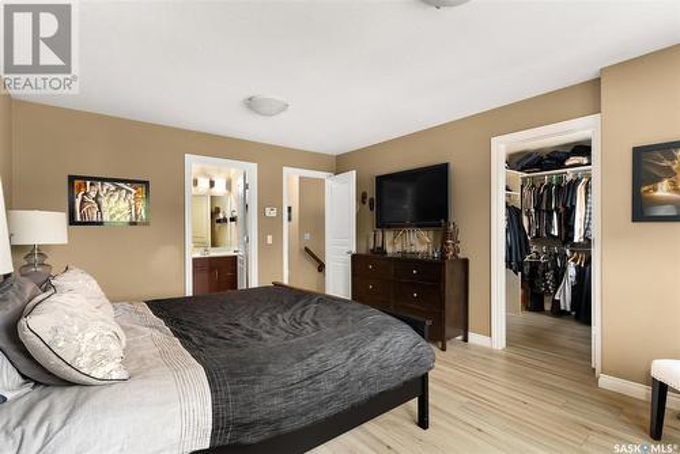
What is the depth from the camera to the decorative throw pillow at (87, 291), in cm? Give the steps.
Edge pixels: (50, 280), (114, 311)
Real size parallel to the image plane ≈ 38.4 cm
Size in pixels = sqrt((114 - 50)^2 + (311 - 280)^2) = 71 px
Focal length ≈ 330 px
Depth = focal length * real size / size in pixels = 330 * 38.4 / 71 = 178.5 cm
